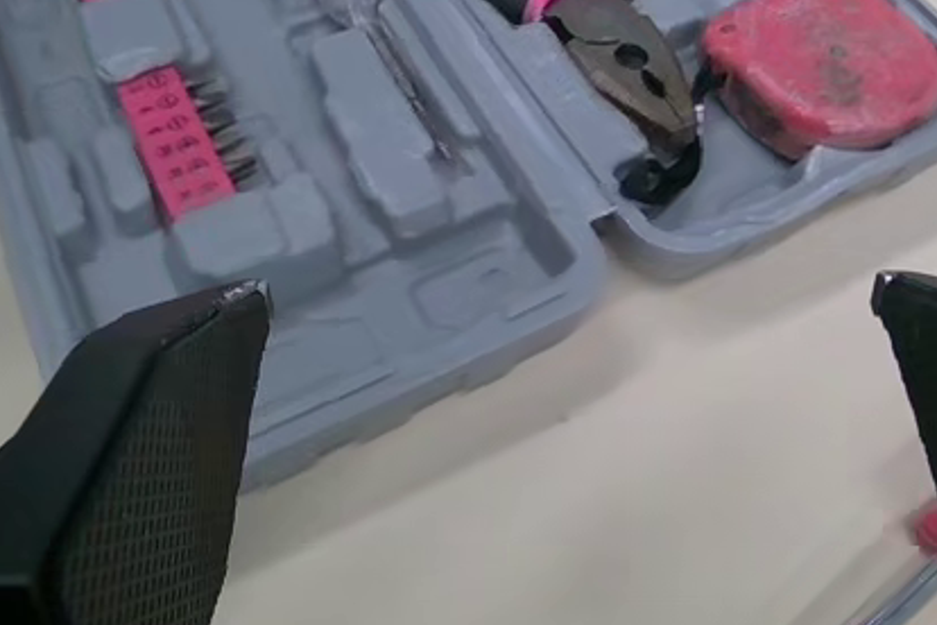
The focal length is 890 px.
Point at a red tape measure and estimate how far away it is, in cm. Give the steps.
Position in the image: (822, 62)
Edges: (727, 105), (922, 32)
Span in the image = √((922 - 727)² + (105 - 32)²) = 208 px
Actual span ≈ 5.9 cm
Distance = focal length · actual span / span in the image = 890 · 5.9 / 208 = 25.2 cm
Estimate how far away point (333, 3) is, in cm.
25.4
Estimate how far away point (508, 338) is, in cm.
19.2
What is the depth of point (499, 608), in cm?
17.4
